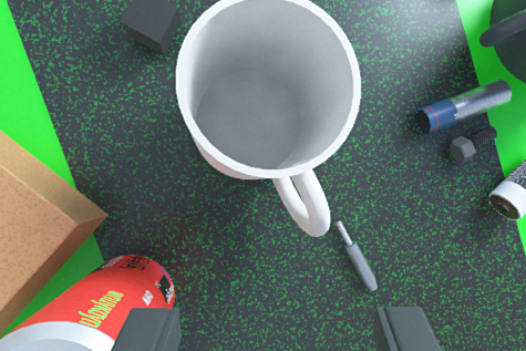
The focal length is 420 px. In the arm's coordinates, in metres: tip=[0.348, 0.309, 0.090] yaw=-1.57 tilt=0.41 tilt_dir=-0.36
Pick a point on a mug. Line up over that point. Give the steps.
Mug: at (270, 94)
Going straight down, the gripper lands at: (240, 239)
Offset right in the picture ≈ 0.018 m
Offset up in the picture ≈ 0.095 m
Picture right, in the arm's axes = (cos(yaw), sin(yaw)) = (cos(-1.57), sin(-1.57)) = (0.001, -1.000)
Picture up, in the arm's axes = (-sin(yaw), cos(yaw)) = (1.000, 0.001)
Move = offset right × picture right + offset up × picture up = 0.018 × (0.001, -1.000) + 0.095 × (1.000, 0.001) = (0.095, -0.018) m
New position = tip + move = (0.348, 0.309) + (0.095, -0.018) = (0.443, 0.291) m
Length of the move = √(0.095² + (-0.018)²) = 0.097 m
Lined up to begin with (within 0.02 m)? 0.097 ≥ 0.02, so no
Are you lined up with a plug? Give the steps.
Plug: at (358, 259)
Going straight down, the gripper lands at: (240, 239)
Offset right in the picture ≈ 0.078 m
Offset up in the picture ≈ -0.014 m
Picture right, in the arm's axes = (cos(yaw), sin(yaw)) = (cos(-1.57), sin(-1.57)) = (0.001, -1.000)
Picture up, in the arm's axes = (-sin(yaw), cos(yaw)) = (1.000, 0.001)
Move = offset right × picture right + offset up × picture up = 0.078 × (0.001, -1.000) + (-0.014) × (1.000, 0.001) = (-0.014, -0.078) m
New position = tip + move = (0.348, 0.309) + (-0.014, -0.078) = (0.334, 0.231) m
Length of the move = √((-0.014)² + (-0.078)²) = 0.079 m
Lined up (within 0.02 m)? 0.079 ≥ 0.02, so no
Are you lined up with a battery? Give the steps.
Battery: at (463, 106)
Going straight down, the gripper lands at: (240, 239)
Offset right in the picture ≈ 0.147 m
Offset up in the picture ≈ 0.090 m
Picture right, in the arm's axes = (cos(yaw), sin(yaw)) = (cos(-1.57), sin(-1.57)) = (0.001, -1.000)
Picture up, in the arm's axes = (-sin(yaw), cos(yaw)) = (1.000, 0.001)
Move = offset right × picture right + offset up × picture up = 0.147 × (0.001, -1.000) + 0.090 × (1.000, 0.001) = (0.090, -0.147) m
New position = tip + move = (0.348, 0.309) + (0.090, -0.147) = (0.438, 0.162) m
Length of the move = √(0.090² + (-0.147)²) = 0.172 m
Lined up (within 0.02 m)? 0.172 ≥ 0.02, so no
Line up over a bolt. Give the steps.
Bolt: at (467, 146)
Going straight down, the gripper lands at: (240, 239)
Offset right in the picture ≈ 0.153 m
Offset up in the picture ≈ 0.063 m
Picture right, in the arm's axes = (cos(yaw), sin(yaw)) = (cos(-1.57), sin(-1.57)) = (0.001, -1.000)
Picture up, in the arm's axes = (-sin(yaw), cos(yaw)) = (1.000, 0.001)
Move = offset right × picture right + offset up × picture up = 0.153 × (0.001, -1.000) + 0.063 × (1.000, 0.001) = (0.063, -0.153) m
New position = tip + move = (0.348, 0.309) + (0.063, -0.153) = (0.411, 0.156) m
Length of the move = √(0.063² + (-0.153)²) = 0.165 m
Lined up to begin with (within 0.02 m)? 0.165 ≥ 0.02, so no
